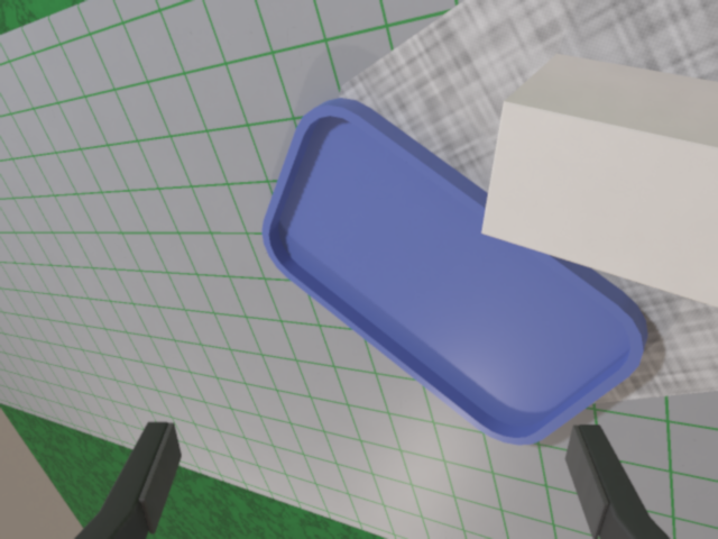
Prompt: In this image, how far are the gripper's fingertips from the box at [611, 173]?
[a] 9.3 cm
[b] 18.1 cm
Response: [b] 18.1 cm

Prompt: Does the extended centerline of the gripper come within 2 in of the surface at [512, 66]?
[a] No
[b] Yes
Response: [a] No

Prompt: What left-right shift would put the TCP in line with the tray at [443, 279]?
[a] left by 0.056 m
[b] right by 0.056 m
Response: [b] right by 0.056 m

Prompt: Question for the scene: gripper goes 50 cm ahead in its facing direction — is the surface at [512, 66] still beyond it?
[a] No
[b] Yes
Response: [a] No

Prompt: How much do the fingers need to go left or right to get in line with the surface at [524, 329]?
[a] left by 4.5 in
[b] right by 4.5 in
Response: [b] right by 4.5 in

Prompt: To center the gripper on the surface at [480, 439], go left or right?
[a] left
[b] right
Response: [b] right

